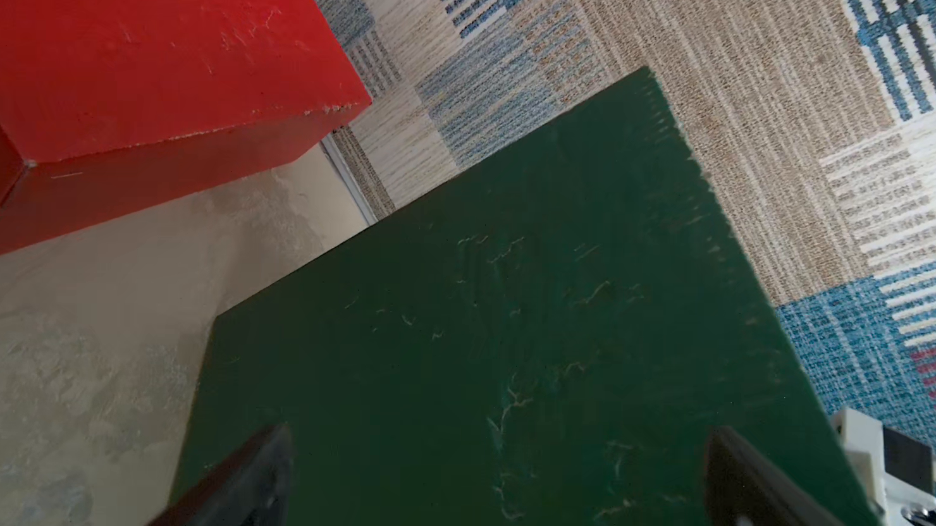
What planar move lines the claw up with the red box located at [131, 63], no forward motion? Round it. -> Left: 19 cm, up: 5 cm
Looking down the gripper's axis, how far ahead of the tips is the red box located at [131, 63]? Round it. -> 16 cm
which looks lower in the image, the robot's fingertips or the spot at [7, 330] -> The robot's fingertips
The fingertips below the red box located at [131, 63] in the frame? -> Yes
